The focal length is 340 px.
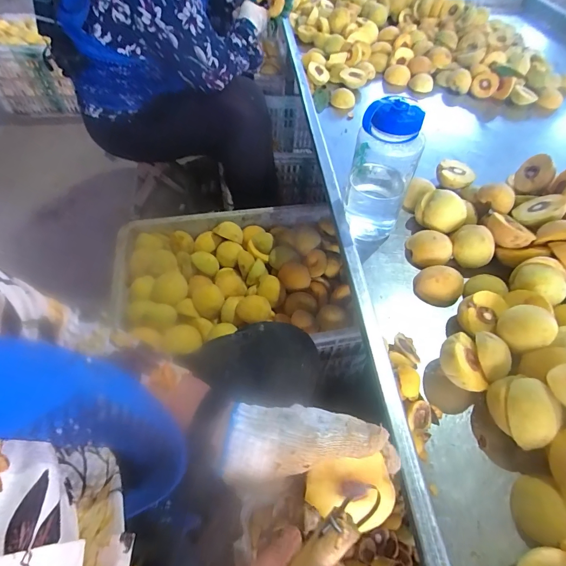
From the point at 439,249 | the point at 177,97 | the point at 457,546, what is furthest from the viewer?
the point at 177,97

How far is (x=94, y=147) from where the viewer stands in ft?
4.979

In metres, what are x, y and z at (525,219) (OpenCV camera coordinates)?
(0.396, -0.103, 0.559)

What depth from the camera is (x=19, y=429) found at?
0.171 metres

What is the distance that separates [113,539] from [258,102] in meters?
0.815

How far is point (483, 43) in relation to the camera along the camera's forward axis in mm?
988

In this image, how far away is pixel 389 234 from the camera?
0.591 metres

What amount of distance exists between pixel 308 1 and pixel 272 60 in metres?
0.254

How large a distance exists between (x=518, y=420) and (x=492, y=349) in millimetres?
82

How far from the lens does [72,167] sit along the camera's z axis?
5.019ft

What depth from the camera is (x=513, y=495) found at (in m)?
0.362

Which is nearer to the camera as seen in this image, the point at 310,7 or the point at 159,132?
the point at 159,132

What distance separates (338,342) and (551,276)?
35.0cm

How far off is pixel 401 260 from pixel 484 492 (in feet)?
1.072

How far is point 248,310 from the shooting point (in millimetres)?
654

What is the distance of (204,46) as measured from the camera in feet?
2.322

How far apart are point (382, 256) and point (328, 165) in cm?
21.1

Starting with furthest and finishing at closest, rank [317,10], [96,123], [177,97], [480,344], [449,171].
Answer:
[317,10], [96,123], [177,97], [449,171], [480,344]

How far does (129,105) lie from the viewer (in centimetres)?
86.3

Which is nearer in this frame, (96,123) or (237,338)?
(237,338)

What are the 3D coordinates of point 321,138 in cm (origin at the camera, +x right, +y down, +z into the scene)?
(7.8, -29.2, 69.1)

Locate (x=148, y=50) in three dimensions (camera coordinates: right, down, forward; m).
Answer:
(-0.287, -0.497, 0.732)

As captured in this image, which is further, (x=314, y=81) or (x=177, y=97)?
(x=314, y=81)
